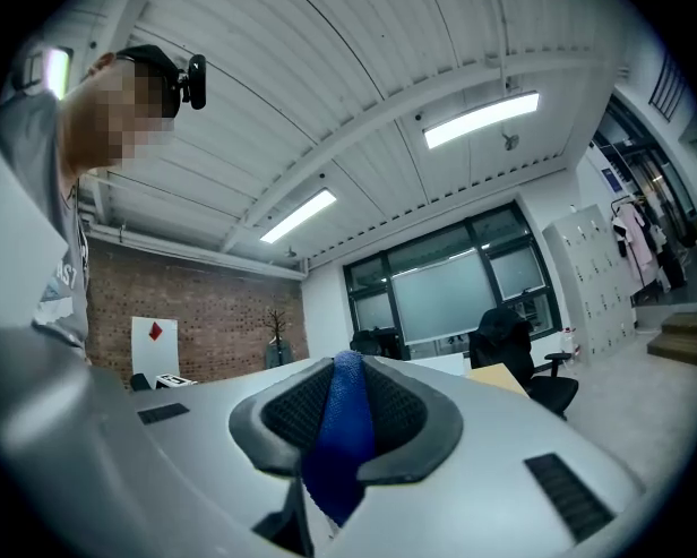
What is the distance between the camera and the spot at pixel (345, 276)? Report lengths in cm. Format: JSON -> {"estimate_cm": 384.1}
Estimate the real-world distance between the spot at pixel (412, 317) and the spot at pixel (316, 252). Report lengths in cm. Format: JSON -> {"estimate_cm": 242.6}
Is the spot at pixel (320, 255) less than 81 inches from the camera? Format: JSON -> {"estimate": false}
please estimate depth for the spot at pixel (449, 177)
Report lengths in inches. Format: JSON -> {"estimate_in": 80.1}
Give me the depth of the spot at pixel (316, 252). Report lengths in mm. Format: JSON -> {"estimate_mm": 3779}
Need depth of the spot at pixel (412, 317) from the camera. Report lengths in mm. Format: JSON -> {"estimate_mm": 3012}
